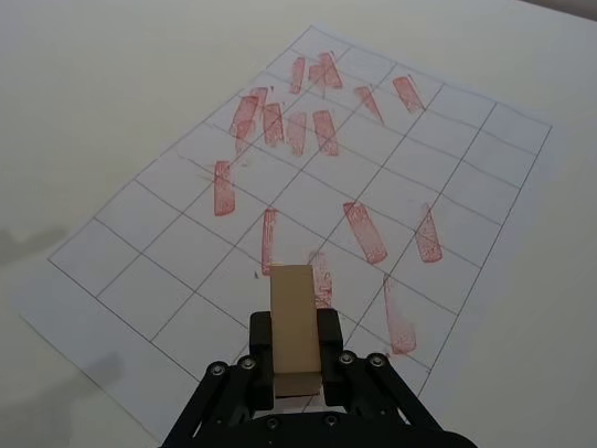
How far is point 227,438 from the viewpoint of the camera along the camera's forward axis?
0.368 feet

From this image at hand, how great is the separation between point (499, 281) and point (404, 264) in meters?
0.05

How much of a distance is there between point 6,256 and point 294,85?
212mm

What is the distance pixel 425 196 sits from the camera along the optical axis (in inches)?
10.23

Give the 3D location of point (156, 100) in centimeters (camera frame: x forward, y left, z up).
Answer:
(30.1, 10.1, 8.7)

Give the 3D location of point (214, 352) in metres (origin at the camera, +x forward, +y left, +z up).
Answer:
(0.212, 0.041, -0.063)

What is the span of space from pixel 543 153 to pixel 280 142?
0.543 feet

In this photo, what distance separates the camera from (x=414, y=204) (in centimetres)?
25.7

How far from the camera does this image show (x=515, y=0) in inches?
14.20

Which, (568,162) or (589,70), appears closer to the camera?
(568,162)

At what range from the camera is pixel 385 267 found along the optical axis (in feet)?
0.78

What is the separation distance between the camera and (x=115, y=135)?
0.29 meters

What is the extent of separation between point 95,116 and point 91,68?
0.05 m

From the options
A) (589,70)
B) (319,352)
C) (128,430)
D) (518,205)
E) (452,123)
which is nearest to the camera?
(319,352)

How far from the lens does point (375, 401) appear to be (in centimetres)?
13.8

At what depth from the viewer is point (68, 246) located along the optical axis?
0.24m

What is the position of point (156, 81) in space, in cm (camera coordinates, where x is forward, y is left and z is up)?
(31.1, 10.4, 10.5)

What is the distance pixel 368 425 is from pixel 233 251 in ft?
0.46

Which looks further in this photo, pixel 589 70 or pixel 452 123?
pixel 589 70

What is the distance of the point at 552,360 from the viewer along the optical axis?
213mm

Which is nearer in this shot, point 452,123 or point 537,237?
point 537,237

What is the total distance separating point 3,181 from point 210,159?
0.13 metres

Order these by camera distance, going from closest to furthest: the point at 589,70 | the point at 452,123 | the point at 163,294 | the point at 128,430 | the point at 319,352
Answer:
1. the point at 319,352
2. the point at 128,430
3. the point at 163,294
4. the point at 452,123
5. the point at 589,70
